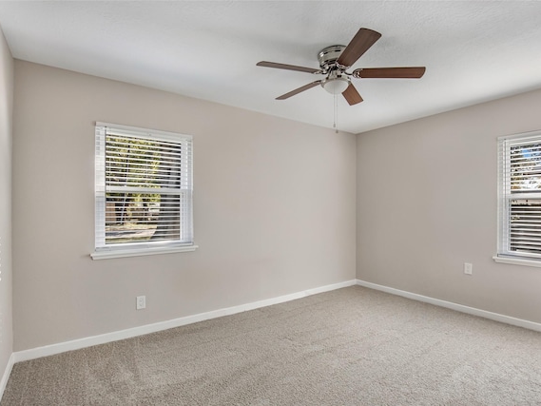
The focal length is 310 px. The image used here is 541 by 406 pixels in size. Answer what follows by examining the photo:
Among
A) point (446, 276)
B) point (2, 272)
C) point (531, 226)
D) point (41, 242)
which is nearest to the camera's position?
point (2, 272)

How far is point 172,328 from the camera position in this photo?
126 inches

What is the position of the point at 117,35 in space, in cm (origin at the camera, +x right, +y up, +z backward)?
(-109, 119, -220)

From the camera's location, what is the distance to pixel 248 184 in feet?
12.5

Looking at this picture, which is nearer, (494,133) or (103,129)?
(103,129)

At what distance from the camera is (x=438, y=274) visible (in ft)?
13.0

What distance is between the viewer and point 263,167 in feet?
13.0

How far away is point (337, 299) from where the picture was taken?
4221 millimetres

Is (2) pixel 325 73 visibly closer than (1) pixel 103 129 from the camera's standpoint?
Yes

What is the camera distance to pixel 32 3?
1870 mm

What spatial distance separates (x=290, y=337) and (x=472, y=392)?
1.49 metres

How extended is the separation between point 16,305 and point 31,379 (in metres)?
0.60

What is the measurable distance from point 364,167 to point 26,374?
4591mm

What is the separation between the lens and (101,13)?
6.43 feet

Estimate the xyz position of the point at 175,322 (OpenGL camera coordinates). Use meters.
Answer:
(-0.99, -1.25, -3.23)

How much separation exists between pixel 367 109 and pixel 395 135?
3.05 feet

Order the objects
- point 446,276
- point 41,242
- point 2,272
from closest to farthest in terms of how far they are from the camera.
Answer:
1. point 2,272
2. point 41,242
3. point 446,276

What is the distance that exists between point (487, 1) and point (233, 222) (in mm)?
2910

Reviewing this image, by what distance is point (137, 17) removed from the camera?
6.53 ft

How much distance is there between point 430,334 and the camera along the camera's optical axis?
10.1ft

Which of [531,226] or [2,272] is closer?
[2,272]

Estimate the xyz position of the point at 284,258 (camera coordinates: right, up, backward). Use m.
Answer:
(0.19, -0.75, -4.19)

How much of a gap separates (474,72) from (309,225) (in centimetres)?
259
